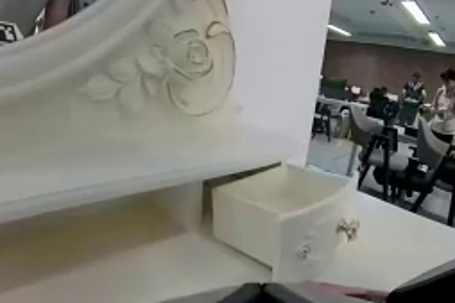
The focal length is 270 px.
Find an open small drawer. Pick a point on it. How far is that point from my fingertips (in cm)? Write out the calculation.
Where the fingertips would meet: at (275, 278), depth ≈ 11.0 cm
Open small drawer: at (287, 221), depth ≈ 20.6 cm
Ahead = object depth − fingertip depth = 20.6 − 11.0 = 9.6 cm
Right of the fingertips ≈ 1.6 cm
Down from the fingertips ≈ -0.1 cm
Distance = √(ahead² + right² + down²) = √(9.6² + 1.6² + (-0.1)²) = 9.7 cm
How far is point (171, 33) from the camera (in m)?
0.298
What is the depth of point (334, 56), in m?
4.861
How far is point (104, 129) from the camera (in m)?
0.282
